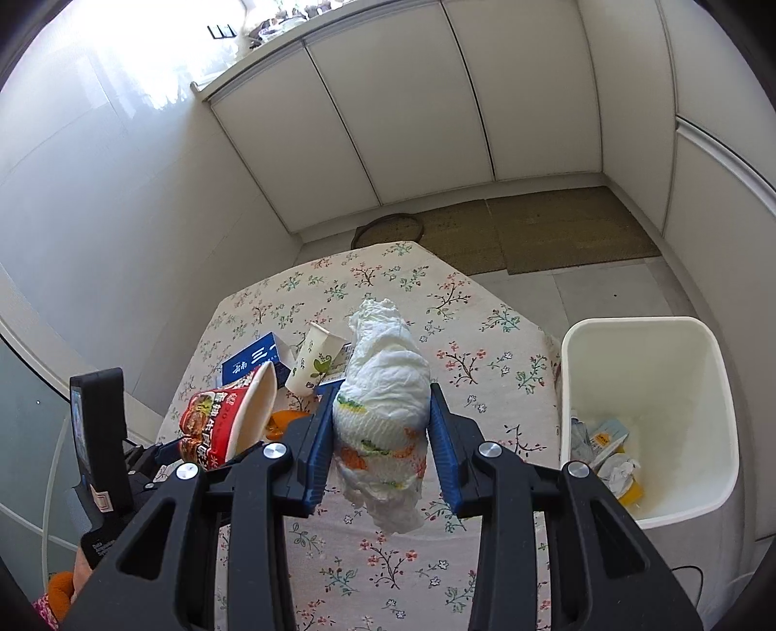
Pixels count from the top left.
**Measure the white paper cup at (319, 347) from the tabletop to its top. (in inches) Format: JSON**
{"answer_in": 2.6}

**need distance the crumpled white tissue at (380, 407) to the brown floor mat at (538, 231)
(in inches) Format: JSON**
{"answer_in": 33.6}

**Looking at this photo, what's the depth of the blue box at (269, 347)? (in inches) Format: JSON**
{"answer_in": 14.9}

